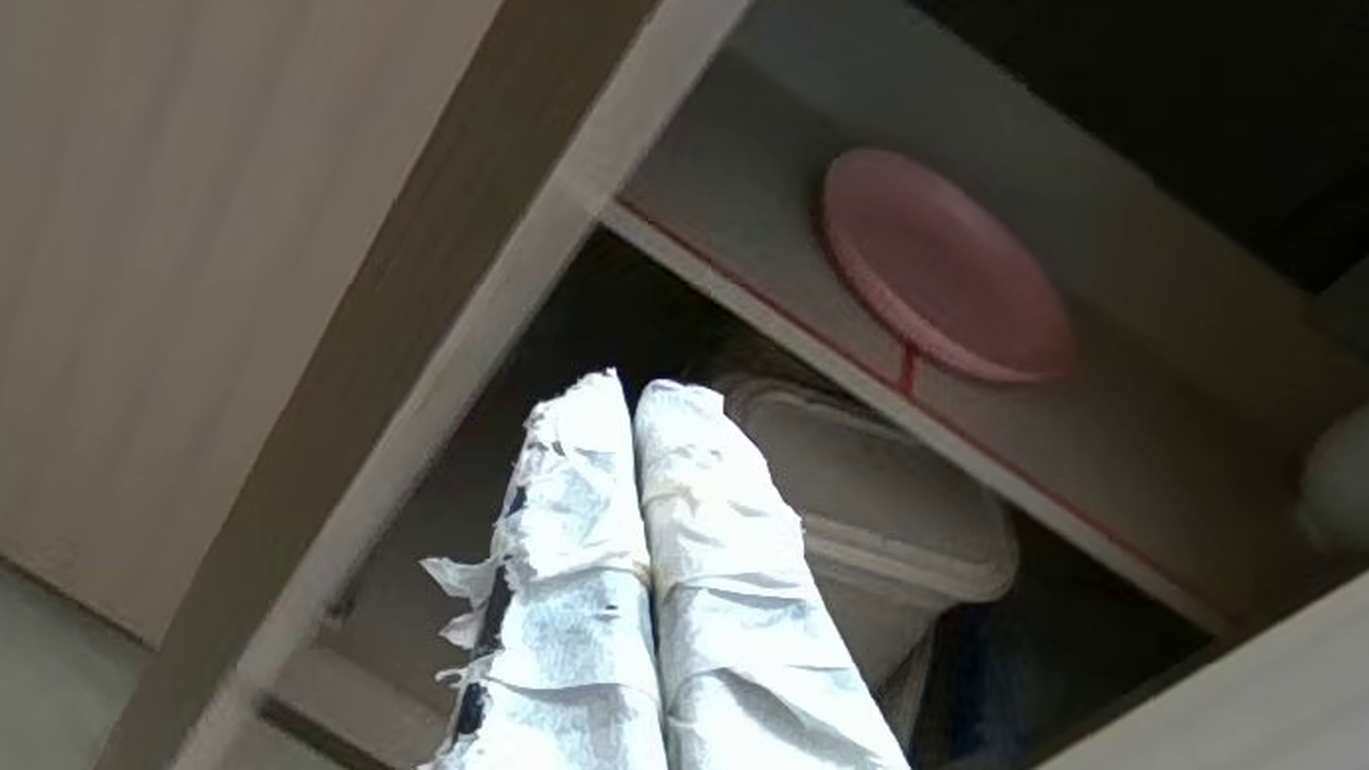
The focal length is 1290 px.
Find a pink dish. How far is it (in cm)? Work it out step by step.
Location: (939, 269)
Endpoints: (824, 175), (1064, 375)
Span in pixels = √((1064 − 824)² + (375 − 175)²) = 312 px
Real span ≈ 19.9 cm
Distance = focal length × real span / span in pixels = 1290 × 19.9 / 312 = 82.3 cm
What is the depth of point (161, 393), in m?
0.763
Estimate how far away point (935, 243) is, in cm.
87.8
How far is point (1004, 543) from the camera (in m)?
0.863
